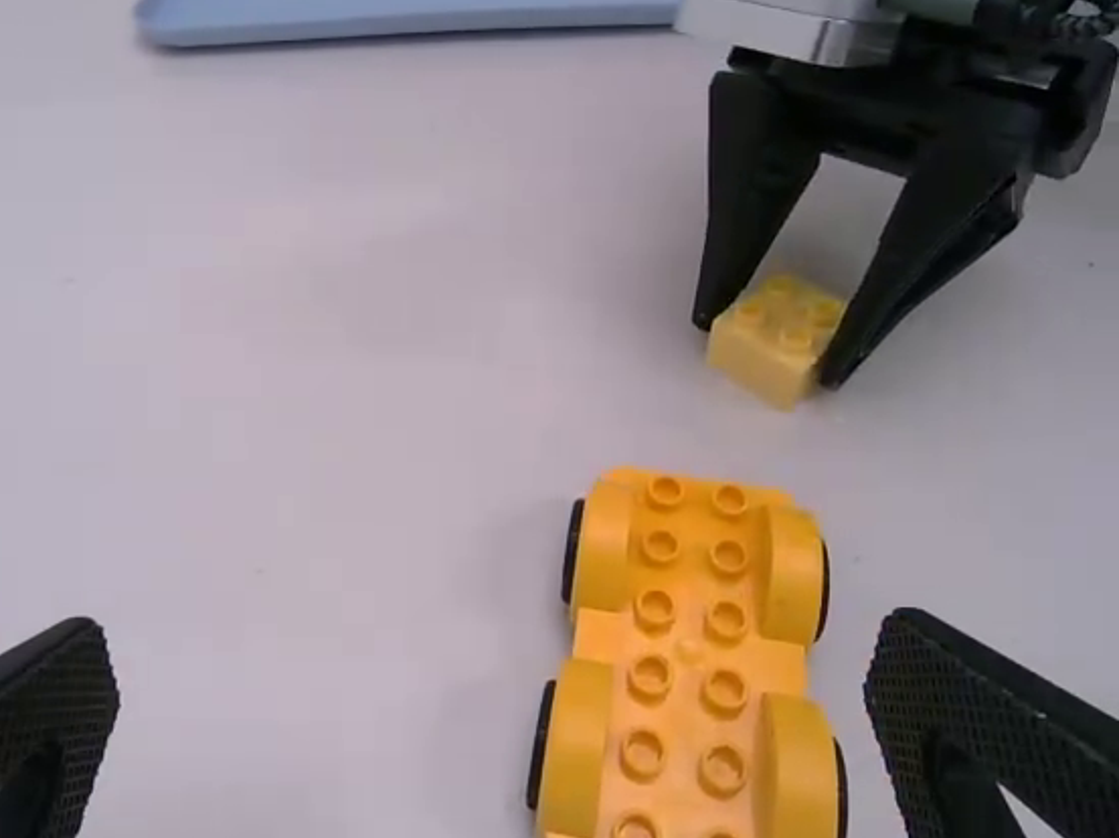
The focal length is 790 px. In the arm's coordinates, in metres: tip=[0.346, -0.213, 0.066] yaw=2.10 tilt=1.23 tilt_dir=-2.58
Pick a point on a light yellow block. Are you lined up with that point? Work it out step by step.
Light yellow block: pixel (769, 339)
Spot straight below the gripper: (538, 834)
Offset right in the picture ~ 0.077 m
Offset up in the picture ~ 0.132 m
Picture right, in the arm's axes = (cos(yaw), sin(yaw)) = (cos(2.10), sin(2.10)) = (-0.505, 0.863)
Picture up, in the arm's axes = (-sin(yaw), cos(yaw)) = (-0.863, -0.505)
Move = offset right * picture right + offset up * picture up = 0.077 * (-0.505, 0.863) + 0.132 * (-0.863, -0.505) = (-0.153, 0.000) m
Goal = tip + move = (0.346, -0.213) + (-0.153, 0.000) = (0.193, -0.213) m
Distance to move = sqrt((-0.153)**2 + 0.000**2) = 0.153 m
Lined up (within 0.02 m)? 0.153 >= 0.02, so no
